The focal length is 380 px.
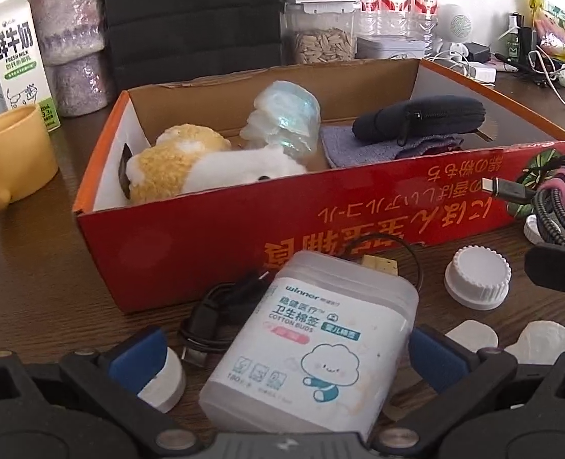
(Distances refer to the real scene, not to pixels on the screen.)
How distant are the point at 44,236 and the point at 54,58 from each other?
0.336 metres

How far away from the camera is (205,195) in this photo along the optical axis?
167 mm

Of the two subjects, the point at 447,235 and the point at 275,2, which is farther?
the point at 275,2

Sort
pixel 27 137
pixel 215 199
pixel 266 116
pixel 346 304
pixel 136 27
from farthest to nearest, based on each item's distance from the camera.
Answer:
pixel 136 27 > pixel 27 137 > pixel 266 116 > pixel 215 199 > pixel 346 304

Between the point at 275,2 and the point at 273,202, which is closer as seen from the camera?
the point at 273,202

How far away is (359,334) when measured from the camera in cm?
13.5

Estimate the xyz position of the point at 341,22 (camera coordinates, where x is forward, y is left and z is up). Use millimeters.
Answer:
(517, -89, 318)

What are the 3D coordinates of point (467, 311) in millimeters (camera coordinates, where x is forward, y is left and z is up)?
(192, -103, -45)

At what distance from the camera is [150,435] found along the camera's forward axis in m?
0.059

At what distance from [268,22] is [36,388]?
1.805 feet

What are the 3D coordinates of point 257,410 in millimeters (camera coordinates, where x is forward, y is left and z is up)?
(115, 8, -59)

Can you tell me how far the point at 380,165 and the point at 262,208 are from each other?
0.062m

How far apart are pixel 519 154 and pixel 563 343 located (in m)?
0.120

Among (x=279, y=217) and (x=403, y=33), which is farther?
(x=403, y=33)

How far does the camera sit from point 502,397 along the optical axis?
0.254 ft

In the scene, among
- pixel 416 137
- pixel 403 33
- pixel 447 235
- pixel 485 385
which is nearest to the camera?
pixel 485 385

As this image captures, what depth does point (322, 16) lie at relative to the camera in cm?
50.6

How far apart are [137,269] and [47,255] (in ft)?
0.414

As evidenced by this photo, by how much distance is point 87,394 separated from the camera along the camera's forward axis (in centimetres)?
7.0

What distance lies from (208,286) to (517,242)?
0.695 feet

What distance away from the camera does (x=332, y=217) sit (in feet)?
0.640

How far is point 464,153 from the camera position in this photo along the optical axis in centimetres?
19.1

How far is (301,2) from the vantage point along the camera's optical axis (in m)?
0.455
